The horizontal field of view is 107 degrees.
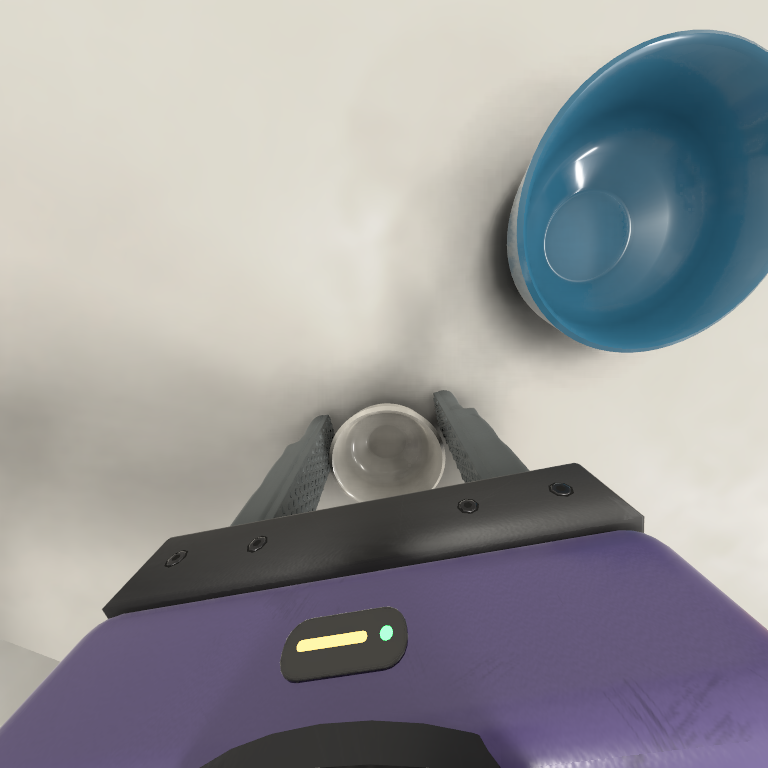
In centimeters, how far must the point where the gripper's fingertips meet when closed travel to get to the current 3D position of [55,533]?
26.4

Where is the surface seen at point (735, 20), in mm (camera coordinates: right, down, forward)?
(164, -170, 130)

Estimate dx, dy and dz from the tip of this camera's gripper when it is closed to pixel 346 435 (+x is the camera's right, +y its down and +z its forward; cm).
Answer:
(-2.2, 0.7, -1.9)

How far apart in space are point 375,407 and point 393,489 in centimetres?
6.0

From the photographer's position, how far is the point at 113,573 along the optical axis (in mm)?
220

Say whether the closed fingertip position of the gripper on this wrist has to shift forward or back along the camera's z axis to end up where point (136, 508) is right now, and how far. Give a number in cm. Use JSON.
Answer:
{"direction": "forward", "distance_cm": 2.0}

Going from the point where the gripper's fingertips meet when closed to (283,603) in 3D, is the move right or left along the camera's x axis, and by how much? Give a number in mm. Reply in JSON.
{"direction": "left", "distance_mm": 18}

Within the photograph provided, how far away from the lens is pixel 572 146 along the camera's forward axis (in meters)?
0.128

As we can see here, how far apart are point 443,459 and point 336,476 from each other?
6.2cm

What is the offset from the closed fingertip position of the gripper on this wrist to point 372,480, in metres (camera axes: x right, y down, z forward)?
(-0.008, 0.038, -0.005)

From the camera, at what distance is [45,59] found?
13.6 centimetres

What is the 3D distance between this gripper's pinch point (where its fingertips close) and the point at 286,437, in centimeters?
6.7

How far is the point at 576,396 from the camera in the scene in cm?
17.9

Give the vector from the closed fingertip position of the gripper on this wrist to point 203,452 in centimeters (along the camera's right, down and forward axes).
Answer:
(-12.4, 2.3, 0.7)

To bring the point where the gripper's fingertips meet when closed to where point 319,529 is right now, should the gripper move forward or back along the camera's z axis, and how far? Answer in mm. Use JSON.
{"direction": "back", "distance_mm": 118}

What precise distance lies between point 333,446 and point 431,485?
2.40 inches

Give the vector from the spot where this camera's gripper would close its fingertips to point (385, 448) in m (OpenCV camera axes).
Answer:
(0.001, 0.018, -0.002)

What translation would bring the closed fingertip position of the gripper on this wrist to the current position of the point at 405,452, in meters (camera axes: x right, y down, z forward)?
(0.014, 0.021, -0.003)

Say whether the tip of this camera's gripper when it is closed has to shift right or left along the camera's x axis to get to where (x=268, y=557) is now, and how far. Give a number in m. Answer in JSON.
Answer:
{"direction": "left", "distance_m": 0.026}

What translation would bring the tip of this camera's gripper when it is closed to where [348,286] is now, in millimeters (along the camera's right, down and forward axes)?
(-21, -80, -22)
